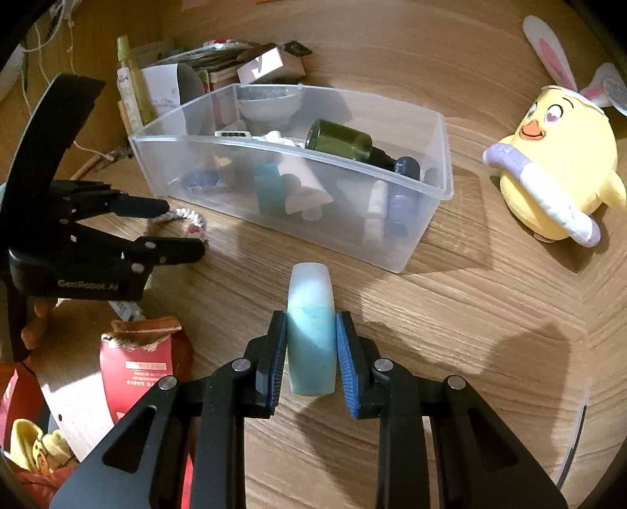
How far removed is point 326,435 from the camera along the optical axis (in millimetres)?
98

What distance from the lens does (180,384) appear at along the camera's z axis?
0.064 metres

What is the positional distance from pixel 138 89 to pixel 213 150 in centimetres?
29.1

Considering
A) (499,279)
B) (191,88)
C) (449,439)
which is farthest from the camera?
(191,88)

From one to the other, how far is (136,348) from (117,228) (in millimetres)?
165

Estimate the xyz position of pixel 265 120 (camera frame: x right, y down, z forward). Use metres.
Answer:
(-0.056, -0.181, 0.272)

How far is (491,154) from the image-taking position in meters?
0.180

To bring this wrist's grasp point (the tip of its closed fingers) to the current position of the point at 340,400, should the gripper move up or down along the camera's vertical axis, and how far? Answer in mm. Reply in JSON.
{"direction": "down", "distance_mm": 36}

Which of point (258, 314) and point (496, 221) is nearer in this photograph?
point (258, 314)

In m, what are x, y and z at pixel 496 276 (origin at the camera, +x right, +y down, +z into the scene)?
(0.153, 0.013, 0.153)

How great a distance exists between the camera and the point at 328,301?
0.119m

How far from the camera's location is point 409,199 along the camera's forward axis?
0.353 ft

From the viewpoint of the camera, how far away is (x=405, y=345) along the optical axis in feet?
0.416

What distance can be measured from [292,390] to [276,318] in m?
0.039

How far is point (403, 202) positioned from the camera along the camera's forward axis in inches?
4.36

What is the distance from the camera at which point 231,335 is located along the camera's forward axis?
0.433 feet

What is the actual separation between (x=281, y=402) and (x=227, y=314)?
6.3 cm

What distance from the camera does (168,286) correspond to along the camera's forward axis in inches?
6.01

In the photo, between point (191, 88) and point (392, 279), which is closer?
point (392, 279)

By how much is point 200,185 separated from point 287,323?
13.6cm

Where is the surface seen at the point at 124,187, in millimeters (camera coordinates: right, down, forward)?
(-247, -96, 242)

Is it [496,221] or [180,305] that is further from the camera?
[496,221]

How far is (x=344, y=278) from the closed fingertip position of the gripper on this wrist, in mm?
43

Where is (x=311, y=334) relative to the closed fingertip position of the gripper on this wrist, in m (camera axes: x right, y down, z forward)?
(0.000, -0.002, -0.022)

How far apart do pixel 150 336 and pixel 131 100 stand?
14.61 inches

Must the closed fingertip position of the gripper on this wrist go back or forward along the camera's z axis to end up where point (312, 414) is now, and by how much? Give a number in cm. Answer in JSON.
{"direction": "back", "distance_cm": 2.4}

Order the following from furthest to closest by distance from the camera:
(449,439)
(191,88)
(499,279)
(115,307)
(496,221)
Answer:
1. (191,88)
2. (496,221)
3. (499,279)
4. (115,307)
5. (449,439)
